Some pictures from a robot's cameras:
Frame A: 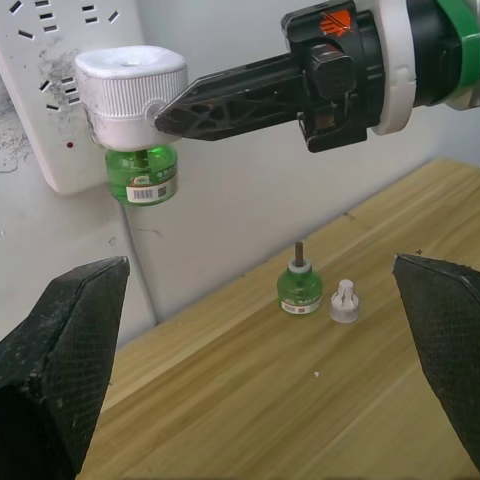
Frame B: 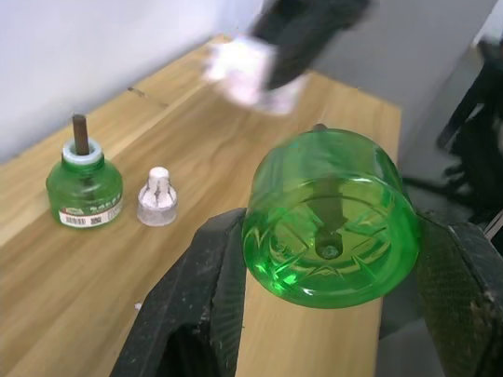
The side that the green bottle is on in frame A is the left.
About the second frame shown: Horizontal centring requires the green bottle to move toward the left.
